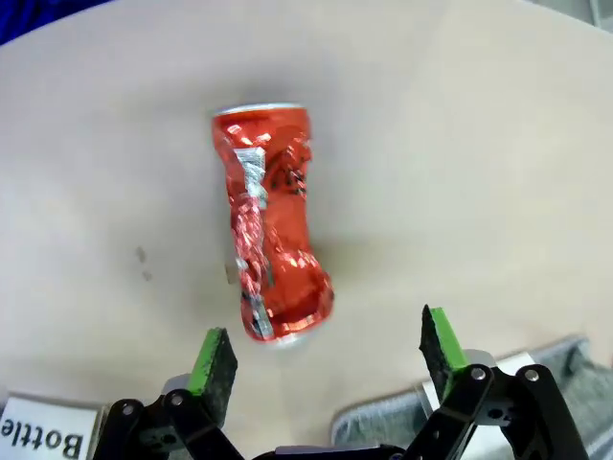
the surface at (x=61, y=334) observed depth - 20.7 centimeters
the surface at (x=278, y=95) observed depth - 19.2 centimeters
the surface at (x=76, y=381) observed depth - 21.7 centimeters
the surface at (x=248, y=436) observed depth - 24.4 centimeters
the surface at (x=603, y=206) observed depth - 24.0 centimeters
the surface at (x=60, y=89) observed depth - 17.1 centimeters
